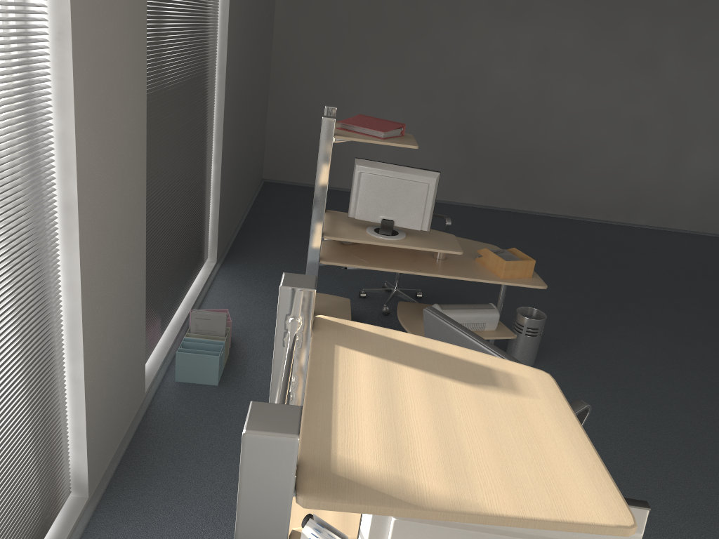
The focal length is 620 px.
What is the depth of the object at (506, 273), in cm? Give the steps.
Endpoints: (475, 259), (535, 263)
Physical size ≈ 37.7 cm
Size in the image = √((535 − 475)² + (263 − 259)²) = 60 px
Depth = focal length × physical size ÷ size in the image = 620 × 37.7 ÷ 60 = 389.6 cm
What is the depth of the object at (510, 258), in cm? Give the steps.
Endpoints: (479, 254), (534, 260)
Physical size ≈ 35.2 cm
Size in the image = √((534 − 479)² + (260 − 254)²) = 55 px
Depth = focal length × physical size ÷ size in the image = 620 × 35.2 ÷ 55 = 396.8 cm
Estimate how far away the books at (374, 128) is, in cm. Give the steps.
Endpoints: (338, 121), (403, 134)
Physical size ≈ 39.0 cm
Size in the image = √((403 − 338)² + (134 − 121)²) = 66 px
Depth = focal length × physical size ÷ size in the image = 620 × 39.0 ÷ 66 = 366.4 cm
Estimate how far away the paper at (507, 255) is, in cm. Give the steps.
Endpoints: (492, 251), (521, 259)
Physical size ≈ 19.3 cm
Size in the image = √((521 − 492)² + (259 − 251)²) = 30 px
Depth = focal length × physical size ÷ size in the image = 620 × 19.3 ÷ 30 = 398.9 cm
